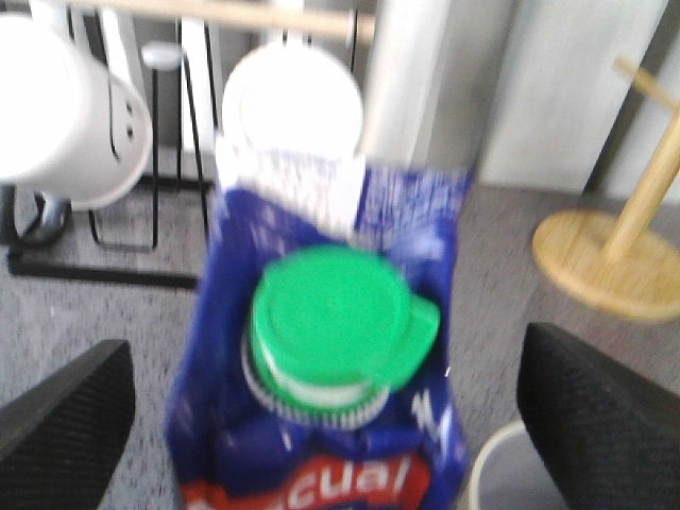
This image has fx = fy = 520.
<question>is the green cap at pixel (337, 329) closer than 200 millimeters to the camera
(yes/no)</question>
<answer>Yes.</answer>
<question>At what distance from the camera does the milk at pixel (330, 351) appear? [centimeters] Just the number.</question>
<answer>9.5</answer>
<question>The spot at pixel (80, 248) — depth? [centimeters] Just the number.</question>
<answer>39.4</answer>
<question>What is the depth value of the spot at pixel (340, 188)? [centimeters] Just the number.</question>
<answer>12.5</answer>
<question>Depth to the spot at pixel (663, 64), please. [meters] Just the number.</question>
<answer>0.461</answer>
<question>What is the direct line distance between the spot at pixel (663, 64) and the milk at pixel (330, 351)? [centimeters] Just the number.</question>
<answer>49.3</answer>
